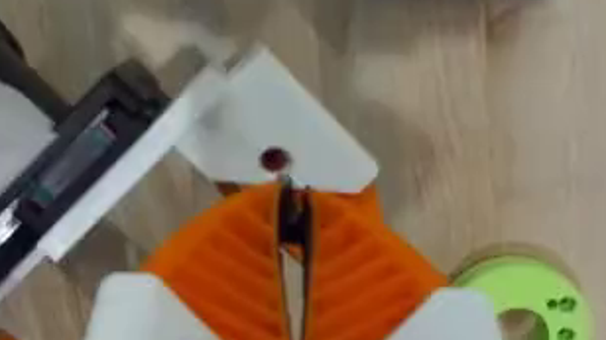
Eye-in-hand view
[request] Roughly how far is the spot at (231,268) from the disc at pixel (530,319) in the actual scene? Answer "null" if you can't see it.
[reply] 12.1 inches.
[request] What's the z-distance of the spot at (313,219) from the camera?
[reply] 7.1 inches.
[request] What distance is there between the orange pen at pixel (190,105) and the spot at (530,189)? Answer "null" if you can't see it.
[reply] null
[request] How far is the spot at (388,144) from me, looking through this camera?
[reply] 15.8 inches.
